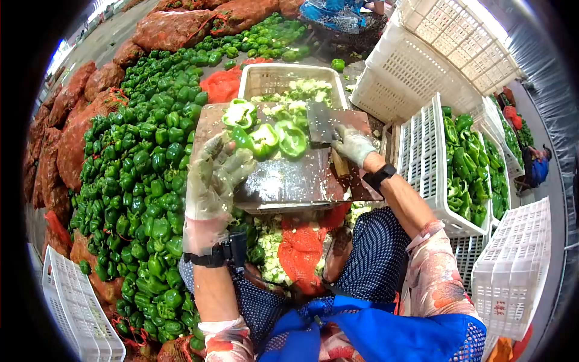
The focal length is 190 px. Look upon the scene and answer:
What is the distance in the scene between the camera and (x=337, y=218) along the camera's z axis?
0.728m

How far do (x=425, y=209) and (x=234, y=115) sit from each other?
48.0cm

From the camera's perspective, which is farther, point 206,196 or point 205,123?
point 205,123

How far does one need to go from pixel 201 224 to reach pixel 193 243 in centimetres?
3.4

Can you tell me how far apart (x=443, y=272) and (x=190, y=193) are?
0.373m

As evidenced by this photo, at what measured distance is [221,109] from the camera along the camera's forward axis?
1.537 feet

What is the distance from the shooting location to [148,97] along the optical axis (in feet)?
2.195

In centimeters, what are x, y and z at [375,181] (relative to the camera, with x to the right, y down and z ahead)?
(13.9, -1.0, 35.2)

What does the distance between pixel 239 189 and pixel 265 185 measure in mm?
65

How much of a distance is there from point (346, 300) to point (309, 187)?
286mm

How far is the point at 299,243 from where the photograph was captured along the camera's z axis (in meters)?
0.630

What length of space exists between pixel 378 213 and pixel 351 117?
0.312m

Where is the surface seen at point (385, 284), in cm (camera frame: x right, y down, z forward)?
(18.3, 22.4, 35.6)

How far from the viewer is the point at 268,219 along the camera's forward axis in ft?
2.296

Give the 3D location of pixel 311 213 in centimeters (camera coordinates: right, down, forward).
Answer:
(2.0, 10.1, 70.9)

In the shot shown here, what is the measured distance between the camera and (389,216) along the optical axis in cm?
38.5

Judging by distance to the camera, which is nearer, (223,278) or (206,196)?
(206,196)

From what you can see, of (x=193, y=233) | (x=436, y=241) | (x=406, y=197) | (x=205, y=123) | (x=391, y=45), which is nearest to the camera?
(x=193, y=233)

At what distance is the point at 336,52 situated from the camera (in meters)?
1.148

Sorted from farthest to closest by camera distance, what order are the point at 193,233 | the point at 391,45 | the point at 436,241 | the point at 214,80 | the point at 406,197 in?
the point at 214,80
the point at 391,45
the point at 406,197
the point at 436,241
the point at 193,233

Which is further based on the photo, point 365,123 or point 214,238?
point 365,123

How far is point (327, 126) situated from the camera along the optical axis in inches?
19.64

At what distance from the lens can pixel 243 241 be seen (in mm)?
284
